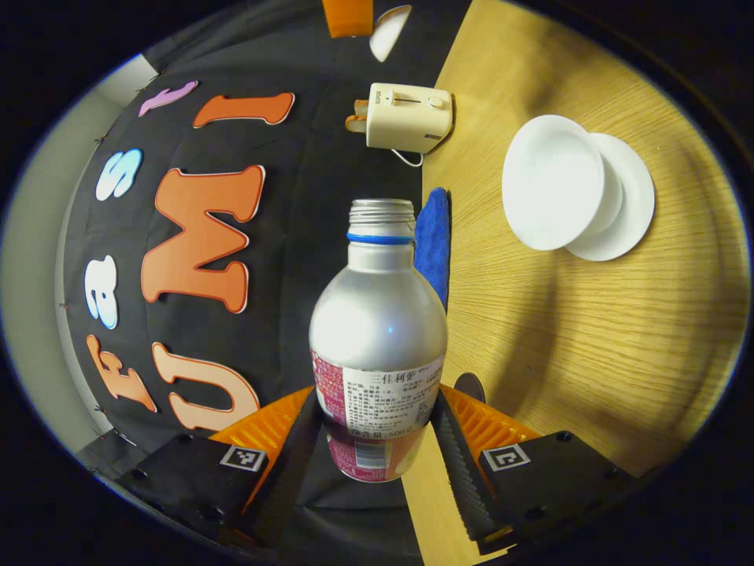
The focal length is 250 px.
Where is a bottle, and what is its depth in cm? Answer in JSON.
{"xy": [379, 321], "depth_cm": 8.7}
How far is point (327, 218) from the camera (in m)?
0.517
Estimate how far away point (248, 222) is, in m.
0.481
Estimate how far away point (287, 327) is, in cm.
50.0
